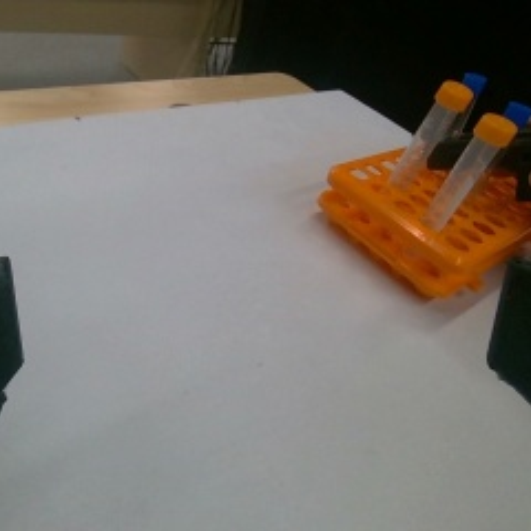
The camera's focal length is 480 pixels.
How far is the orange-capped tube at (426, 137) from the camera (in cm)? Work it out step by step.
True size ≈ 7.9 cm
Edge pixels: (395, 184), (462, 84)
Size in pixels = √((462 − 395)² + (184 − 84)²) = 120 px
Distance from the camera = focal length × true size ÷ size in pixels = 480 × 7.9 ÷ 120 = 31.6 cm
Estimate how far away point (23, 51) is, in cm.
204.0
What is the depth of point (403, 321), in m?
0.328
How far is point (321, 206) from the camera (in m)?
0.386
